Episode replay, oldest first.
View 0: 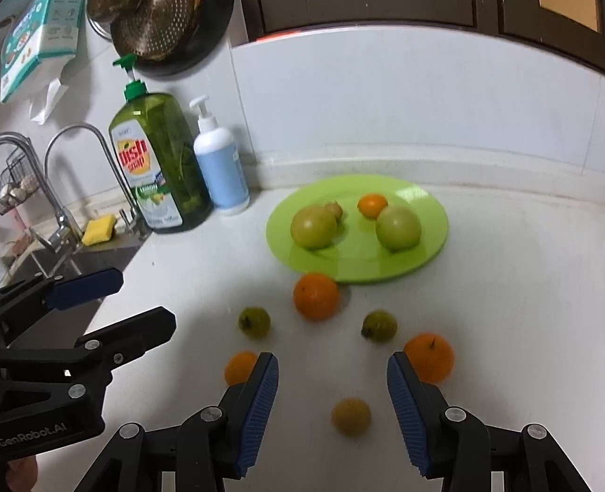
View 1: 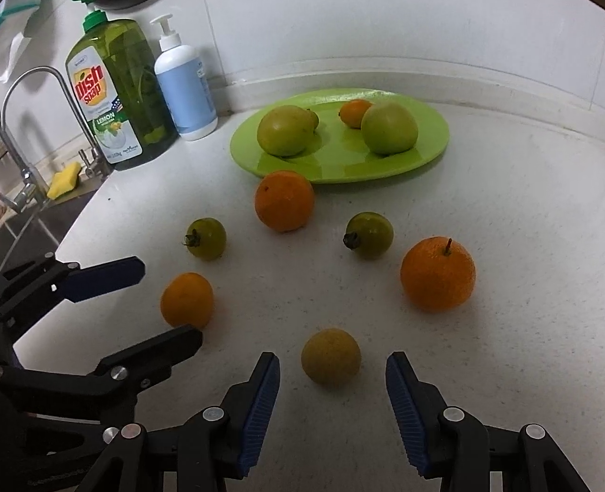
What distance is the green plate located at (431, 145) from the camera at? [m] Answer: Its depth is about 0.227 m.
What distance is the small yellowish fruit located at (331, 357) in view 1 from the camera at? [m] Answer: I'd say 0.120 m.
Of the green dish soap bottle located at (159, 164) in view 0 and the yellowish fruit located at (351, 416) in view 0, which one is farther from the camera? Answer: The farther one is the green dish soap bottle.
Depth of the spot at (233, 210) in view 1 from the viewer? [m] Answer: I'd say 0.237 m.
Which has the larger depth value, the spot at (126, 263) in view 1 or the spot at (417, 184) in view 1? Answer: The spot at (417, 184) in view 1 is deeper.
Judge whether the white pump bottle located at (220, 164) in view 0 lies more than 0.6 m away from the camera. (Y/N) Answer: N
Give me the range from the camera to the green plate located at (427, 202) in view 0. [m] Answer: 0.348 m or so.
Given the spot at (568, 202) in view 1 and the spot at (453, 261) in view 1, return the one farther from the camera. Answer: That's the spot at (568, 202) in view 1.
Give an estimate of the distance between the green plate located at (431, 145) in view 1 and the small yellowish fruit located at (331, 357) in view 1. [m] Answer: 0.202 m or so.
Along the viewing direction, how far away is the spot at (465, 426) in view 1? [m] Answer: Somewhere near 0.056 m.
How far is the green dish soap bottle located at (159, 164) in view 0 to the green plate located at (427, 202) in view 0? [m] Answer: Around 0.364 m.
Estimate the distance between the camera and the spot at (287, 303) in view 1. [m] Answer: Approximately 0.167 m.
